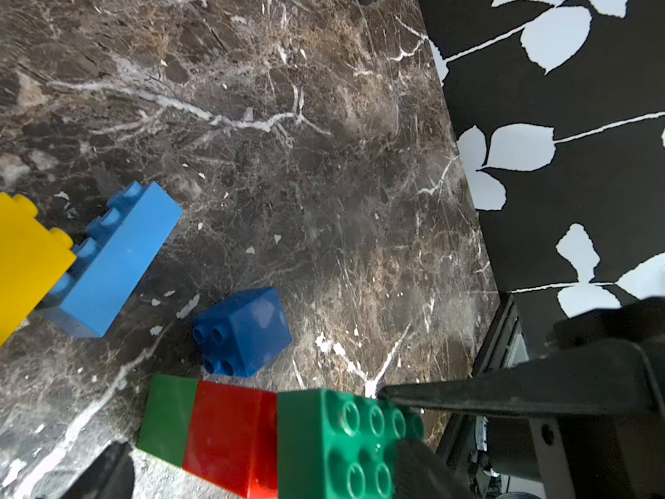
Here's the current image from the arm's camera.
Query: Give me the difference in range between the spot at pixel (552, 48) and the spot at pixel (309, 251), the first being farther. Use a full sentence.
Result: The depth offset of the spot at pixel (552, 48) relative to the spot at pixel (309, 251) is 32.6 cm.
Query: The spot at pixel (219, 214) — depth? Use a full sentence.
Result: Measured from the camera, the spot at pixel (219, 214) is 22.2 cm away.
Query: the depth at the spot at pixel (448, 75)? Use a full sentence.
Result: From where the picture was taken, the spot at pixel (448, 75) is about 68.5 cm away.
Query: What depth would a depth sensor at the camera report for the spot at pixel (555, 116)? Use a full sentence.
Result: The distance between the lens and the spot at pixel (555, 116) is 64.1 cm.
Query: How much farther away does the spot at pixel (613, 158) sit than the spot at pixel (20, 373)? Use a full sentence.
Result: Relative to the camera, the spot at pixel (613, 158) is deeper than the spot at pixel (20, 373) by 50.3 cm.
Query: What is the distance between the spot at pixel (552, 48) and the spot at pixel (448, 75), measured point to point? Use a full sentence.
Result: Between the spot at pixel (552, 48) and the spot at pixel (448, 75), the distance is 14.0 cm.
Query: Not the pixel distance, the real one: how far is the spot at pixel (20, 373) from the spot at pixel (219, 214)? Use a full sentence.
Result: The straight-line distance between the spot at pixel (20, 373) and the spot at pixel (219, 214) is 12.7 cm.
